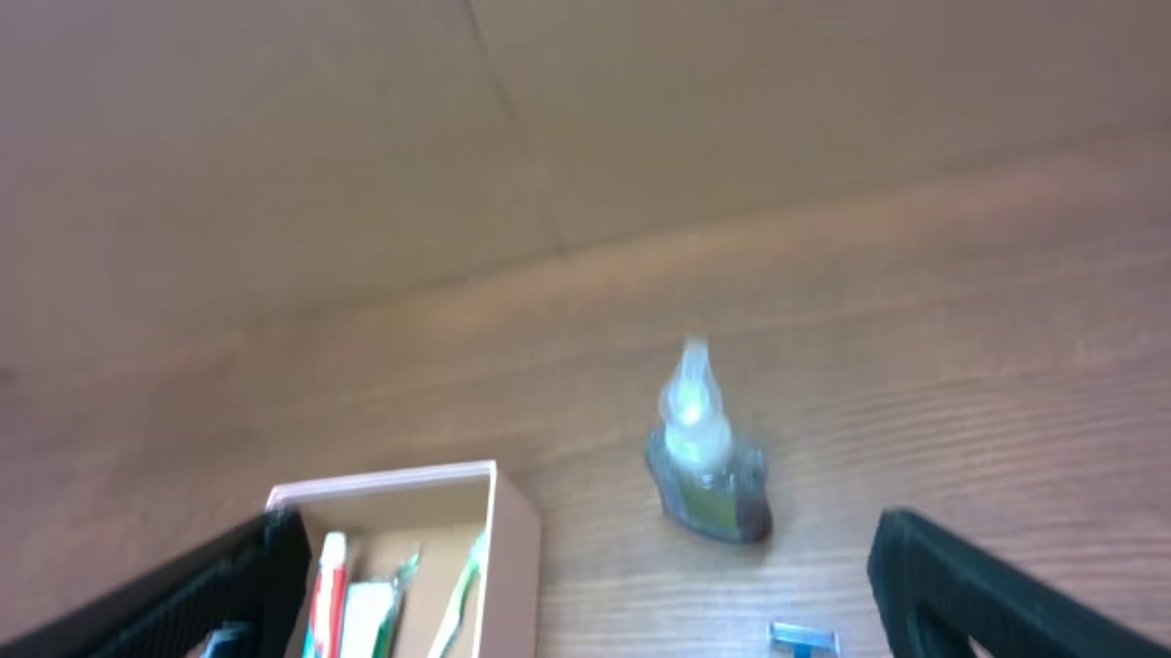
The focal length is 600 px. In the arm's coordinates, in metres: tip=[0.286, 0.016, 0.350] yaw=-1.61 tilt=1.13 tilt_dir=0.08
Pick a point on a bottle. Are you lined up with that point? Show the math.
Bottle: at (705, 466)
Spot straight below the gripper: below the picture
Gap right in the picture ≈ 0.013 m
Gap up in the picture ≈ 0.130 m
Picture right, in the arm's axes = (cos(yaw), sin(yaw)) = (cos(-1.61), sin(-1.61)) = (-0.039, -0.999)
Picture up, in the arm's axes = (-sin(yaw), cos(yaw)) = (0.999, -0.039)
Move = gap right × picture right + gap up × picture up = 0.013 × (-0.039, -0.999) + 0.130 × (0.999, -0.039) = (0.129, -0.018) m
Goal = tip + move = (0.286, 0.016) + (0.129, -0.018) = (0.415, -0.002) m
Distance to move = √(0.129² + (-0.018)²) = 0.130 m
Lined up (within 0.02 m)? 0.130 ≥ 0.02, so no
